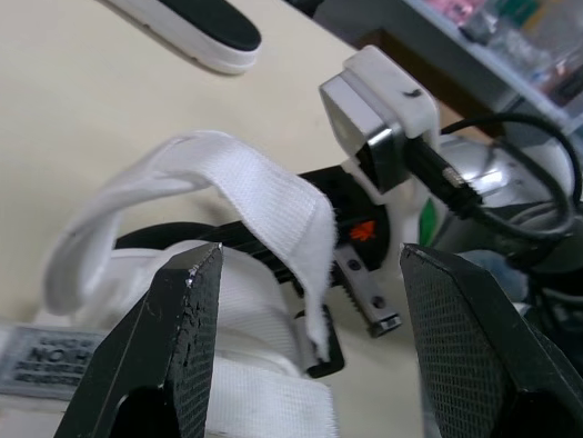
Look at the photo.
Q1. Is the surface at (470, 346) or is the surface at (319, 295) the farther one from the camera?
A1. The surface at (319, 295)

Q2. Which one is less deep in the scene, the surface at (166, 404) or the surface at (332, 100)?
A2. The surface at (166, 404)

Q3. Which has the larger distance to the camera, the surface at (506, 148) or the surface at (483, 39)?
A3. The surface at (483, 39)

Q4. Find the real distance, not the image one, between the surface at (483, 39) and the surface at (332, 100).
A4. 141.7 centimetres

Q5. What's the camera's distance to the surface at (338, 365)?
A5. 16.6 centimetres

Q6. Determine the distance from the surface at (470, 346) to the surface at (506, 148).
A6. 20.4 centimetres

